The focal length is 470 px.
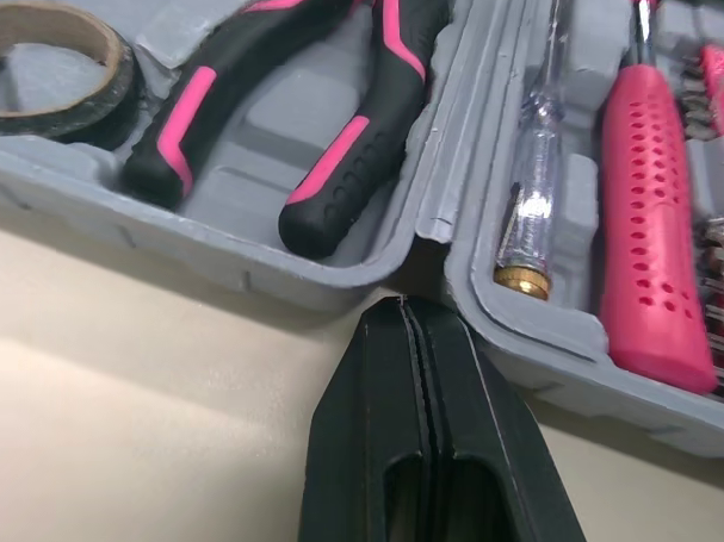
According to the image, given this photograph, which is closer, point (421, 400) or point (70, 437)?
point (421, 400)

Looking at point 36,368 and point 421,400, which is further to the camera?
point 36,368

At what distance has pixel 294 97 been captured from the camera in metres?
0.12

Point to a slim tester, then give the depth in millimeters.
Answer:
(534, 168), 104 millimeters

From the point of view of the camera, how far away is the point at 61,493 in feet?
0.26

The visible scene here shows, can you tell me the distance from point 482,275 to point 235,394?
0.05 metres

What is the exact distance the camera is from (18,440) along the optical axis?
82 millimetres

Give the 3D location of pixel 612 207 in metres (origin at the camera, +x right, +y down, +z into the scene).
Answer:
(0.058, -0.015, 0.108)

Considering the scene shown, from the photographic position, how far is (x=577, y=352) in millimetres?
78

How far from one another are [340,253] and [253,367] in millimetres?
29

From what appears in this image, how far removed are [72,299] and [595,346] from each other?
100mm

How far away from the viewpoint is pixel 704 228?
0.11 m

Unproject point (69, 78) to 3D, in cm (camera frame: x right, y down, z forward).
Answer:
(-6.3, -4.1, 10.0)

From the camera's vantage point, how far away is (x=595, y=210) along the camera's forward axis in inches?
4.25

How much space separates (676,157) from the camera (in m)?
0.11

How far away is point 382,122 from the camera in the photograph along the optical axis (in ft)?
0.33
